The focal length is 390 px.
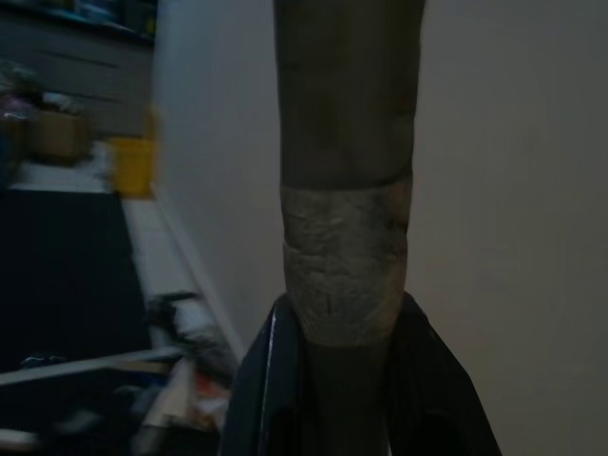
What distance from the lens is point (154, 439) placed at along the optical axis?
0.87 meters

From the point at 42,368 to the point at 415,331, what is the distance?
121.0 centimetres

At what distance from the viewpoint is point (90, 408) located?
3.039 feet

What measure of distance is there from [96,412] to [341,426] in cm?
106.3

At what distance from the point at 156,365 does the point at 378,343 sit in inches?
45.57

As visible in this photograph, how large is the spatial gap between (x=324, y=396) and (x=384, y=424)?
0.045ft

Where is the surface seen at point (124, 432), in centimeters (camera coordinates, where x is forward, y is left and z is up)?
(89.3, 41.3, -48.3)

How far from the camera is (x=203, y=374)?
1.03 metres

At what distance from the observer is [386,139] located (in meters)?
0.06

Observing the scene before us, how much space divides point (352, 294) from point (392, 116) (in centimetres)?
3.1

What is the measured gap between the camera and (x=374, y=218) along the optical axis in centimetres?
6.6

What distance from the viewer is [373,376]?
2.93 inches

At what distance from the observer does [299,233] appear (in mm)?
69

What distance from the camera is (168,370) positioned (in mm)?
1072

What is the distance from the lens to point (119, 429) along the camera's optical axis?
89.7 centimetres

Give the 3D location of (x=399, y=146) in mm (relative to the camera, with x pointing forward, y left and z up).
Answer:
(65, -16, 13)

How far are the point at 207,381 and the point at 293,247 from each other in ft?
3.51

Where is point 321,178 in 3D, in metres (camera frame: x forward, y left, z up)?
(0.065, -0.003, 0.008)
